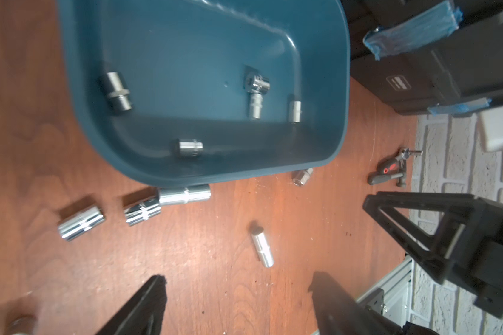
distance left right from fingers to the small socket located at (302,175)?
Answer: 3.3in right
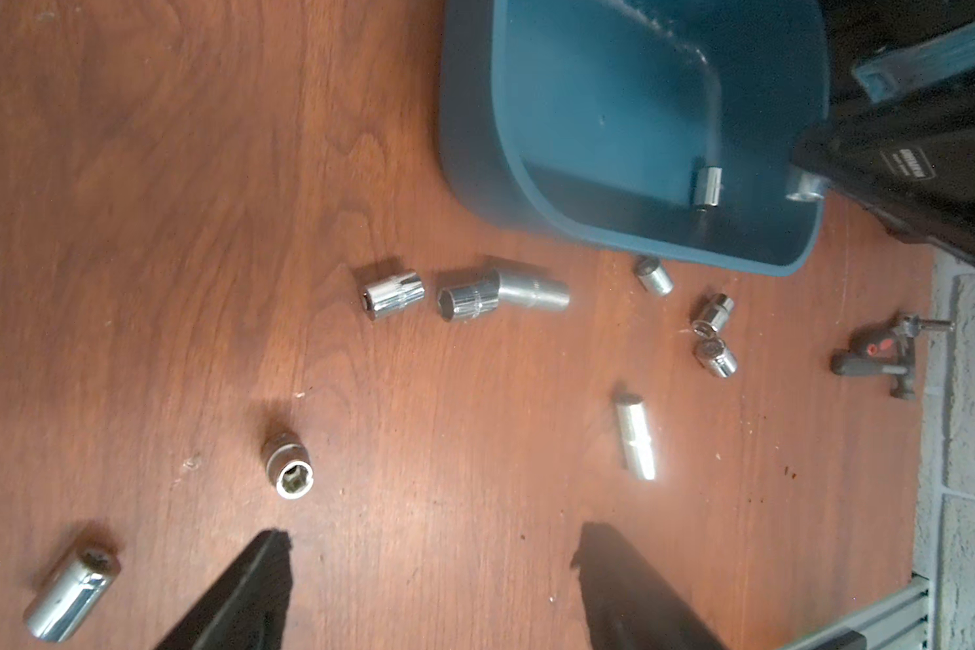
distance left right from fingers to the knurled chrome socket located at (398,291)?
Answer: 0.7in left
